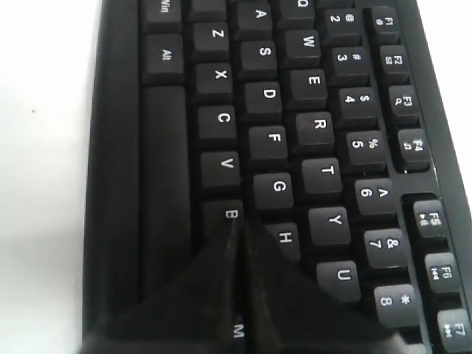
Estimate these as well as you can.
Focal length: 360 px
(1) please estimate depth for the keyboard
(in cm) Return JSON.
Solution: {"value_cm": 14.6}
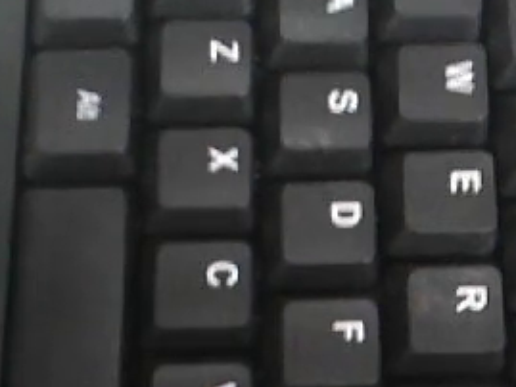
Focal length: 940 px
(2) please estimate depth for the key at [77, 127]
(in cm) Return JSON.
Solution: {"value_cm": 15.0}
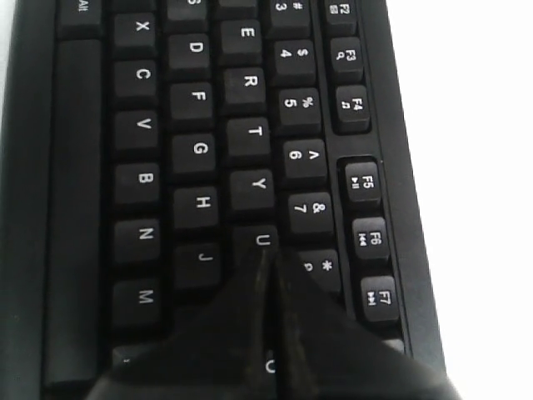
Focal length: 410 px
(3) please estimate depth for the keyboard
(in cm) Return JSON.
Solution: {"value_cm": 14.4}
